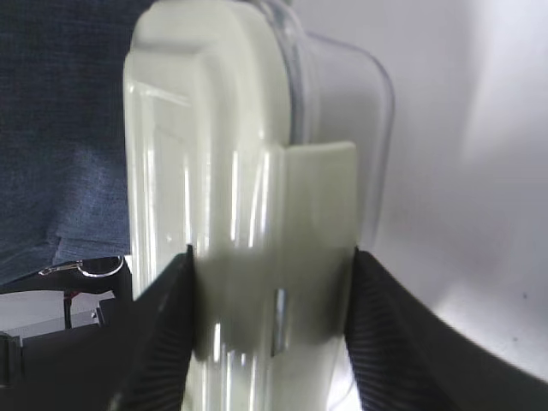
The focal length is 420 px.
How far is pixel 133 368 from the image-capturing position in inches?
2.59

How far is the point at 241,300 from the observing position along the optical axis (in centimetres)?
9.5

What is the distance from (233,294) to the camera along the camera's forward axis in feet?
0.315

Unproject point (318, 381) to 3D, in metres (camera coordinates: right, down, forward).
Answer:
(0.011, 0.049, 0.109)

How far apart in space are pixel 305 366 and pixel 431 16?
96mm

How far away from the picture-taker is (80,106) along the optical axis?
0.614 feet

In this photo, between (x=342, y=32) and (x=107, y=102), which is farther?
(x=107, y=102)

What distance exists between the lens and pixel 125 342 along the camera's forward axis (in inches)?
2.91

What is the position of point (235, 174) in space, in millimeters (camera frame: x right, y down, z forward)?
(-9, -3, 90)

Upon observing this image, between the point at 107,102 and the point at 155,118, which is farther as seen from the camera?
the point at 107,102

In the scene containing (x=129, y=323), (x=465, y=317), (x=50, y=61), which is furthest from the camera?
(x=50, y=61)

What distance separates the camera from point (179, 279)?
9.7cm

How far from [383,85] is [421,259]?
53mm

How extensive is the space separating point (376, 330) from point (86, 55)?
0.541 ft

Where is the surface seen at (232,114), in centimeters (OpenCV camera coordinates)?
(-0.9, -1.6, 8.9)

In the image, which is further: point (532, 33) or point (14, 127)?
point (14, 127)

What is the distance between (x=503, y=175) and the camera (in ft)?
0.329

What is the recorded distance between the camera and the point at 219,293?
9.9 centimetres

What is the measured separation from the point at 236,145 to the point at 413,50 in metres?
0.063

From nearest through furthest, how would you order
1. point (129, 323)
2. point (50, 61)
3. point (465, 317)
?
point (129, 323) < point (465, 317) < point (50, 61)

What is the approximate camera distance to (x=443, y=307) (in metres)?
0.119

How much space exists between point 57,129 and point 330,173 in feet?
0.479

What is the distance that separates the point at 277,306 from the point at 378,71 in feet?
0.250
